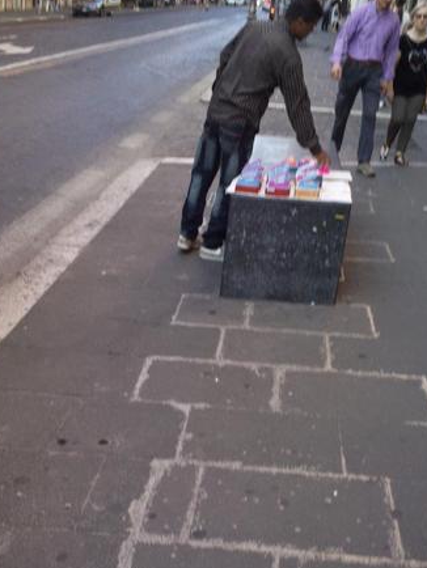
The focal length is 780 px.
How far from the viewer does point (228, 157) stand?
504 cm

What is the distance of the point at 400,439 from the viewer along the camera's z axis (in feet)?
10.3

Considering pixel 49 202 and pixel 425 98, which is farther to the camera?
pixel 425 98

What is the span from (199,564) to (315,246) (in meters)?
2.42

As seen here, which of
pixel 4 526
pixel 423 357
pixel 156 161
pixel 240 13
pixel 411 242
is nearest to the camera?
pixel 4 526

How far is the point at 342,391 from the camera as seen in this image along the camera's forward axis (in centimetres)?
349

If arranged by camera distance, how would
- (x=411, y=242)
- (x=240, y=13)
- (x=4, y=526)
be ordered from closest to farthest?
(x=4, y=526), (x=411, y=242), (x=240, y=13)

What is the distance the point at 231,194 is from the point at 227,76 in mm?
869

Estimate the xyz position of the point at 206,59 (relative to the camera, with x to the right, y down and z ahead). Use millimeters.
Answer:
(-192, -6027, 21373)

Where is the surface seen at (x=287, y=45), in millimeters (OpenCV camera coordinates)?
(427, -1376, 4584)

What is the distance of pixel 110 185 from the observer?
7.24 m

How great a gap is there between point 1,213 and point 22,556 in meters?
4.33

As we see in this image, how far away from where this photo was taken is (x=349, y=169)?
26.8 feet

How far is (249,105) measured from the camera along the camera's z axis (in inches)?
191

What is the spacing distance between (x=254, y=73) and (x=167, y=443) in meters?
2.57

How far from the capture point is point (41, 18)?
3799 centimetres

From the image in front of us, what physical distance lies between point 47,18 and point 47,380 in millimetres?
38587

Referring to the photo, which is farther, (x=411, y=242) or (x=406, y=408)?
(x=411, y=242)

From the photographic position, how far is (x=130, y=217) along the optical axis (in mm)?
6100

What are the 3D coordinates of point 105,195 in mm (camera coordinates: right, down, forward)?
(-934, -762, 6810)

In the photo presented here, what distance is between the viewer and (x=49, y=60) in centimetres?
1847

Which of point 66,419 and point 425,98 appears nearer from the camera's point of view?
point 66,419

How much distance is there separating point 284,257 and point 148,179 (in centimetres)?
321
